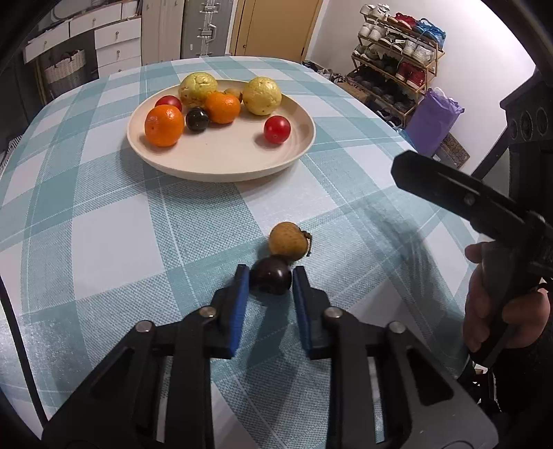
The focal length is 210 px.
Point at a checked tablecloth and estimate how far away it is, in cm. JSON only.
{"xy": [104, 242], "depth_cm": 13.8}
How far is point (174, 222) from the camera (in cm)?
16.6
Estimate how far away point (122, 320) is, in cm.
11.1
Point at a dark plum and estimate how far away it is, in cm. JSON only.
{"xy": [271, 279], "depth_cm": 13.4}
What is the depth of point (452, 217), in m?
0.275
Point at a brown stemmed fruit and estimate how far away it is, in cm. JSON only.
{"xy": [289, 241], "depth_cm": 15.0}
